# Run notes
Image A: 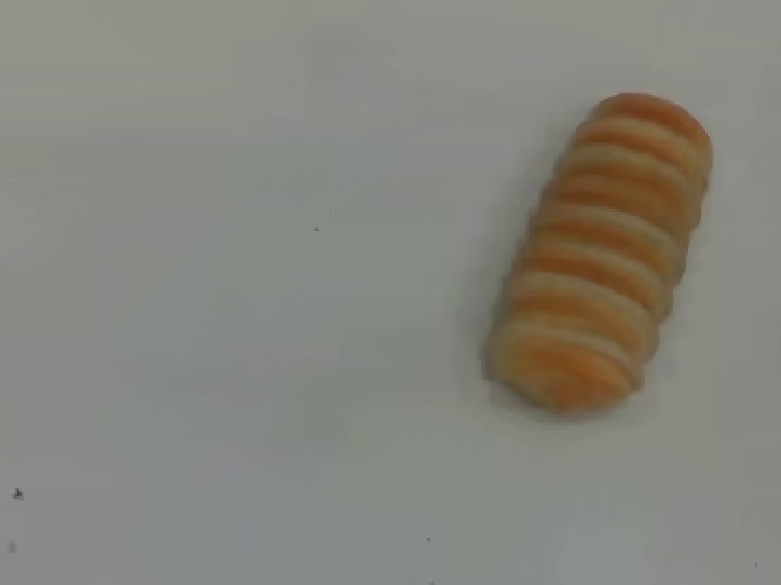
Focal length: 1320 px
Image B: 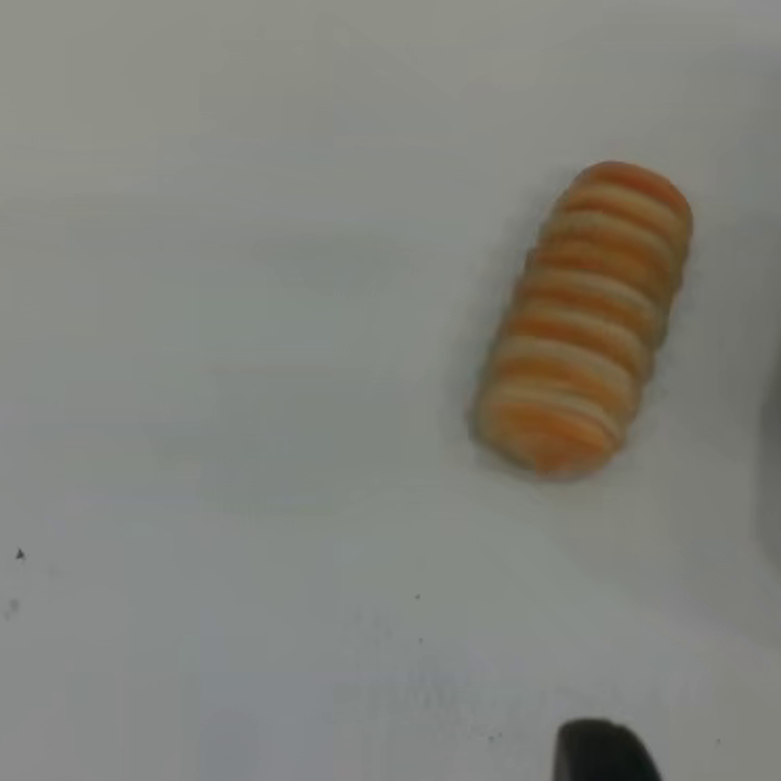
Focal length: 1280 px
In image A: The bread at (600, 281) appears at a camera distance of 20 inches.
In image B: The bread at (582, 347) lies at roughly 20 inches from the camera.
